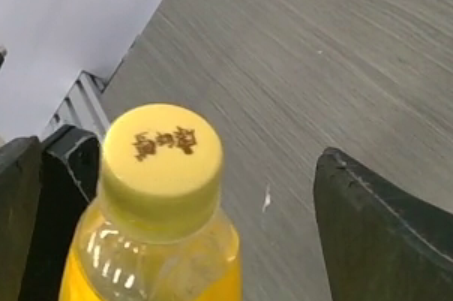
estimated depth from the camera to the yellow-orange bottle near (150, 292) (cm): 16
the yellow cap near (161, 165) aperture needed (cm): 3
